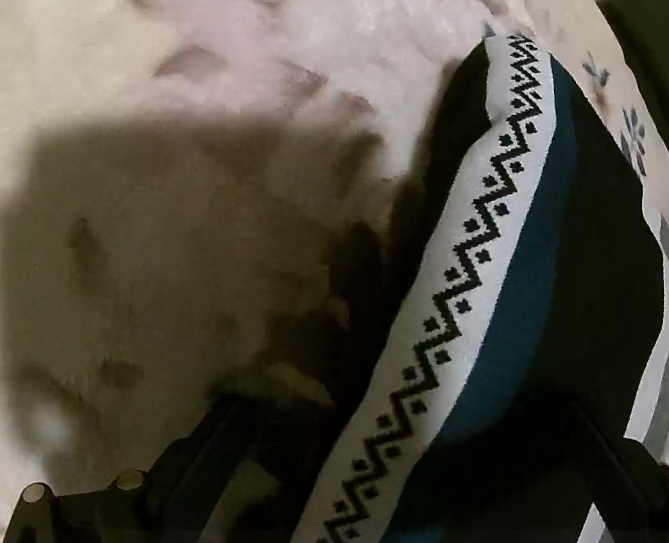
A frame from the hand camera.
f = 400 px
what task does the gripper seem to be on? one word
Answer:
Folding
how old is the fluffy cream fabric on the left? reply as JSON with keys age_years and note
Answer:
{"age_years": null, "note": "can't tell age from a photo"}
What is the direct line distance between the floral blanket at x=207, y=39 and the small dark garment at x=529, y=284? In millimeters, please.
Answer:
120 millimeters
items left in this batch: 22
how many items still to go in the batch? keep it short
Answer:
22 items left
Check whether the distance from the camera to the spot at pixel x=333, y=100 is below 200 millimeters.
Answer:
yes
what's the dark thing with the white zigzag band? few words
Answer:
patterned fabric item, likely a garment
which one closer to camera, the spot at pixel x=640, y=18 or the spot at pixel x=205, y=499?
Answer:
the spot at pixel x=205, y=499
